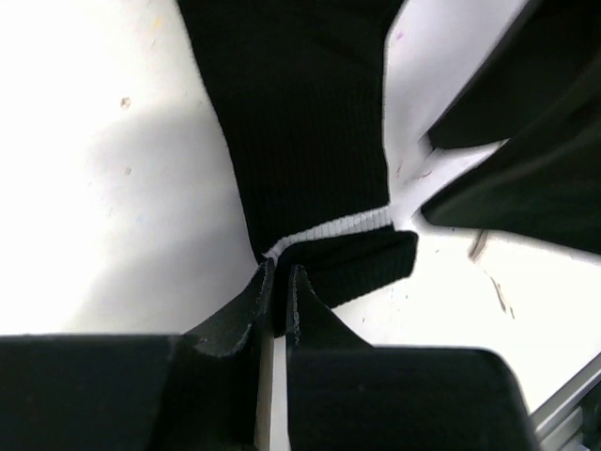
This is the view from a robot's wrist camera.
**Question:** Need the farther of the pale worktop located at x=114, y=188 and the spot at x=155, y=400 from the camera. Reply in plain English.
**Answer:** Of the pale worktop located at x=114, y=188 and the spot at x=155, y=400, the more distant from the viewpoint is the pale worktop located at x=114, y=188.

